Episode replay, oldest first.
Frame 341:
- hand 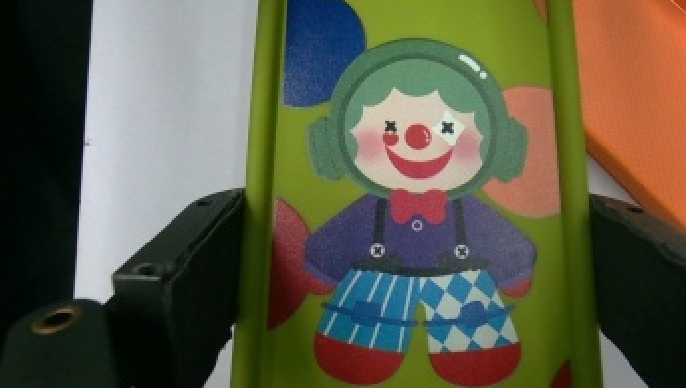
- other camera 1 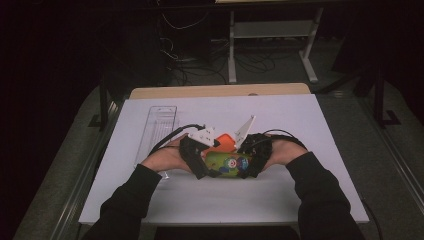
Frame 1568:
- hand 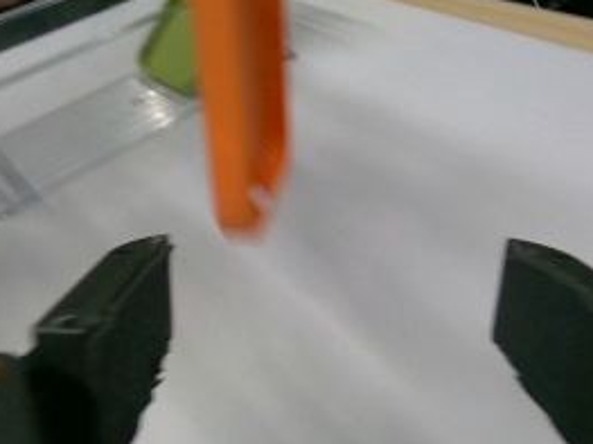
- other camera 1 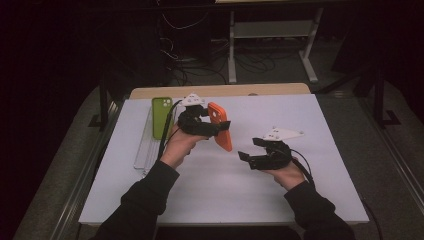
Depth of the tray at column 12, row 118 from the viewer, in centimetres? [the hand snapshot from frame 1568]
34.2 cm.
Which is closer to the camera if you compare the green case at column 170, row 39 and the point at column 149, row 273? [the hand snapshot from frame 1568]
The point at column 149, row 273.
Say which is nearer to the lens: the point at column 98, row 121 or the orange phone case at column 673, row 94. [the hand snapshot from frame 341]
The orange phone case at column 673, row 94.
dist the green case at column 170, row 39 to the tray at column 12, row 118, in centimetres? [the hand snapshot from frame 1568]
12.5 cm.
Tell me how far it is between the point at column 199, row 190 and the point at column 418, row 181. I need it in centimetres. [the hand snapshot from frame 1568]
12.5 cm.
